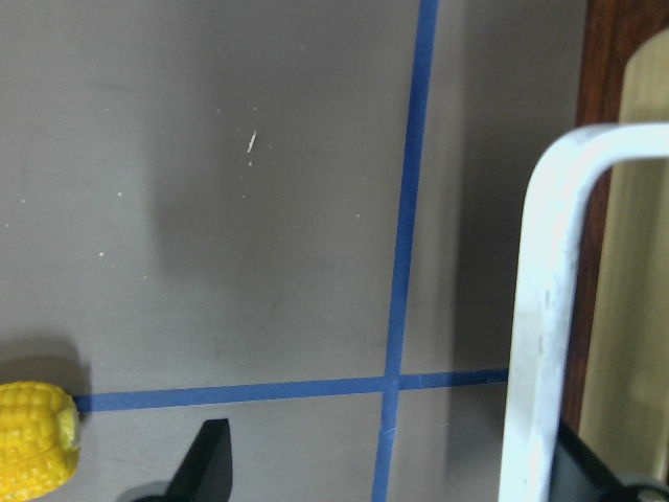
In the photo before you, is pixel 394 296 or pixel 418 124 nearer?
pixel 418 124

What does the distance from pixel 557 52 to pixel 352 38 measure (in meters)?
0.116

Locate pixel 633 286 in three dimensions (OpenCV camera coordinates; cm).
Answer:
(11.9, 1.3, 19.5)

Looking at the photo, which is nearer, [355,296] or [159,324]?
[159,324]

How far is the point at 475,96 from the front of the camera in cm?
25.6

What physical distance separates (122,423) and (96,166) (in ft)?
0.432

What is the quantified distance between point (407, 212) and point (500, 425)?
0.161 m

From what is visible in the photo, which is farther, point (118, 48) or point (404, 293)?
point (404, 293)

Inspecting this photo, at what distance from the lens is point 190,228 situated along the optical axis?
0.773 feet

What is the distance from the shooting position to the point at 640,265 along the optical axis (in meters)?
0.192

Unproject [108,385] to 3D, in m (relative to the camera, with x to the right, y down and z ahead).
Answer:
(-0.116, 0.067, 0.245)

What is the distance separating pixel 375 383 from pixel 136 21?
221mm

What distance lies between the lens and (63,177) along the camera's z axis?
0.708ft

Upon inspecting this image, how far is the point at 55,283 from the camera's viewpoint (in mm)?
226

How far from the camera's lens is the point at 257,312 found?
10.04 inches

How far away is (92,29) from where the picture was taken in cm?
20.5

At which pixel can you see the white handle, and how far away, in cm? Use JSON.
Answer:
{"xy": [545, 314], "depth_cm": 13.9}

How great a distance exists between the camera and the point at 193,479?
113 mm
